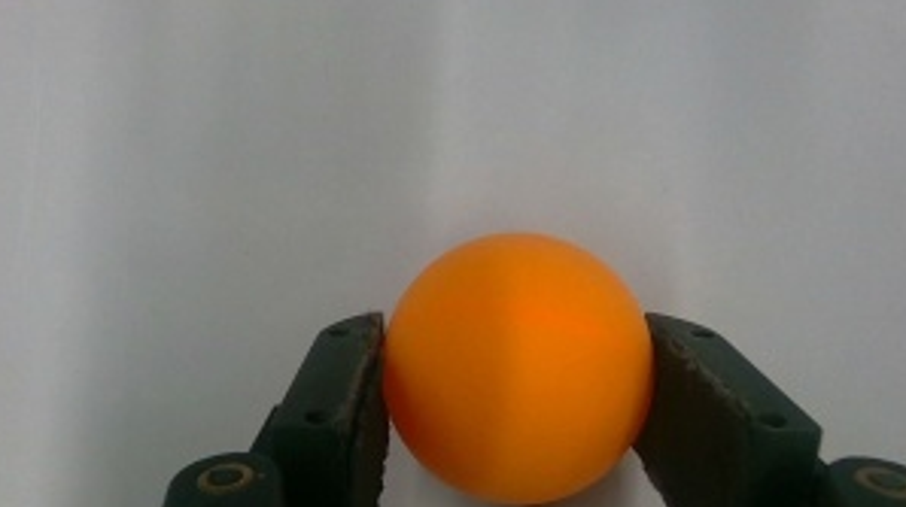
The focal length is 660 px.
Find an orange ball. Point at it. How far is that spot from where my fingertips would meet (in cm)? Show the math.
Where the fingertips would meet: pixel (512, 368), depth ≈ 11.4 cm
Orange ball: pixel (515, 338), depth ≈ 7.5 cm
Forward = object depth − fingertip depth = 7.5 − 11.4 = -3.9 cm
Right of the fingertips ≈ -0.3 cm
Down from the fingertips ≈ -0.6 cm
Straight-line distance = √(forward² + right² + down²) = √((-3.9)² + (-0.3)² + (-0.6)²) = 4.0 cm
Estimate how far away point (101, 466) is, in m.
0.135
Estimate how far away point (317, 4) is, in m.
0.135
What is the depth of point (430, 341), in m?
0.079
